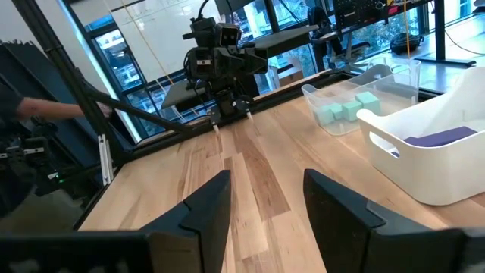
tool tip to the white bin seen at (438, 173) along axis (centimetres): 11.7
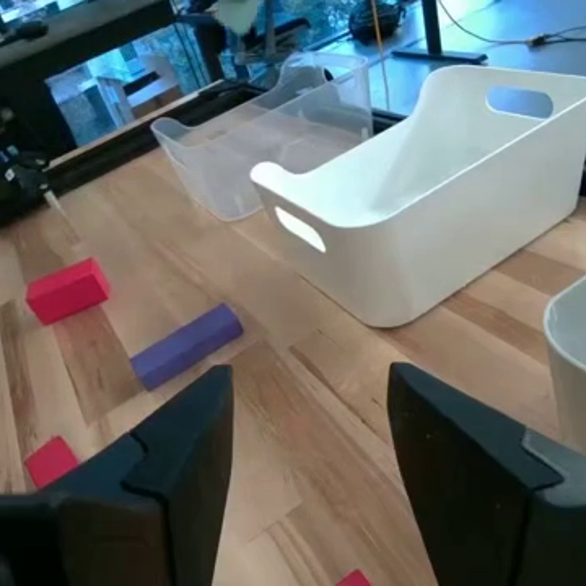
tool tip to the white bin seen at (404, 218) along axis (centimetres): 17.2
